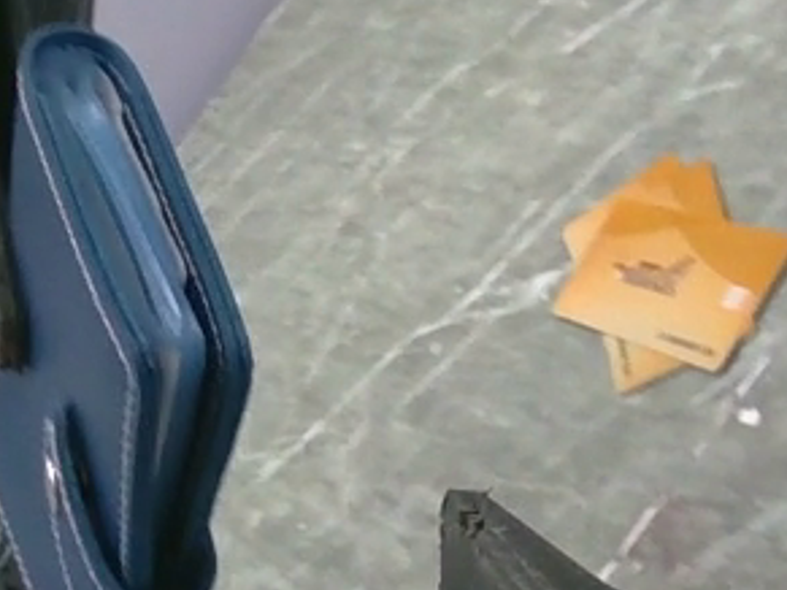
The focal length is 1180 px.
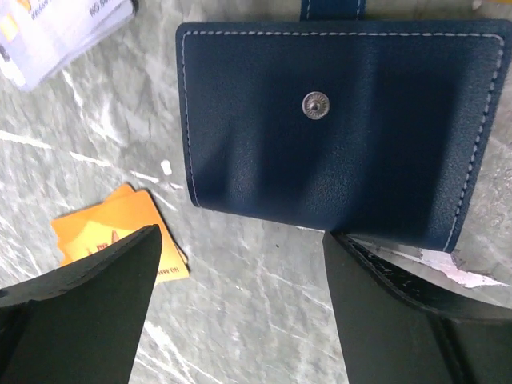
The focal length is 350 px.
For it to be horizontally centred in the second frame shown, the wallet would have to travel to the left.
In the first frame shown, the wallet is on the left.
